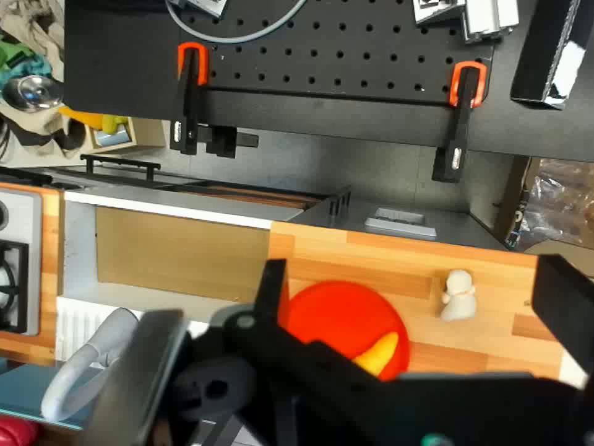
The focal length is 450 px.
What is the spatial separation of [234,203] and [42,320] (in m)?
0.35

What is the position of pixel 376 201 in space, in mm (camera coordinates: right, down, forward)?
(205, -56, 1151)

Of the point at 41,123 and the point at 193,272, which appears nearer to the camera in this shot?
the point at 193,272

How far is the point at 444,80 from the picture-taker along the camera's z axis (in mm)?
428

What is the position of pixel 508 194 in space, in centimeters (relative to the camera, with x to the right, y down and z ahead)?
(48.9, -6.5, 101.4)

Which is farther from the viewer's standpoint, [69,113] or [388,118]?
[69,113]

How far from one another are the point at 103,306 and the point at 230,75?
439 mm

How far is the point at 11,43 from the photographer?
1.34 meters

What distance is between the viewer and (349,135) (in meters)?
0.47

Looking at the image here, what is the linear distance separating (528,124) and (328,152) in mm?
764

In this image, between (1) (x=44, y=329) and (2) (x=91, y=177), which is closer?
(1) (x=44, y=329)

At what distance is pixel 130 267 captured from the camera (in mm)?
806

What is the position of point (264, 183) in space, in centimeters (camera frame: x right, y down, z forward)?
(-8.5, -10.7, 122.7)

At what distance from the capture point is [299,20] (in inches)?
18.18

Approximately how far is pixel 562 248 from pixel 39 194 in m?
0.84

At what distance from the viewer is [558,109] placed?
408mm

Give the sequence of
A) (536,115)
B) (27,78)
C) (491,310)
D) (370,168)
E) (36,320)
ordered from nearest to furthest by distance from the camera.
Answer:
(536,115) < (491,310) < (36,320) < (370,168) < (27,78)

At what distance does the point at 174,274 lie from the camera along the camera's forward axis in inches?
30.93

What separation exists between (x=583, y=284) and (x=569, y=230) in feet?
3.24

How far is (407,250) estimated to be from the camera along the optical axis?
583 mm

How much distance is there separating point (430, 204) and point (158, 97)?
0.77 metres

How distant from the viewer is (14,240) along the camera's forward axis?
2.432 feet

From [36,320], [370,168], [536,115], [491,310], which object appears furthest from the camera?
[370,168]
